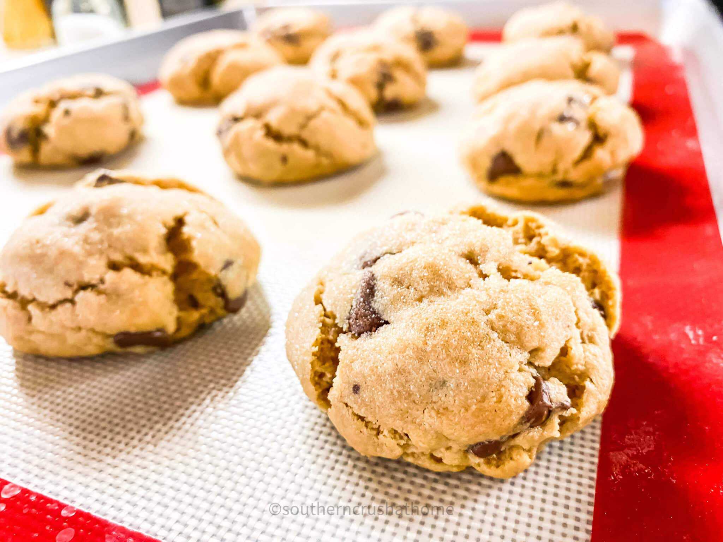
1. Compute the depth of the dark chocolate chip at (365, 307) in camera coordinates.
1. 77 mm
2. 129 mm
2
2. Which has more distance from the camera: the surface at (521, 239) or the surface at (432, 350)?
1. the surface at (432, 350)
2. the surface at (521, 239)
2
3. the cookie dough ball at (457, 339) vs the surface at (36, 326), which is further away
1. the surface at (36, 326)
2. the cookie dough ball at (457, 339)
1
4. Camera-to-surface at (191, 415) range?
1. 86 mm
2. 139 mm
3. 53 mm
2
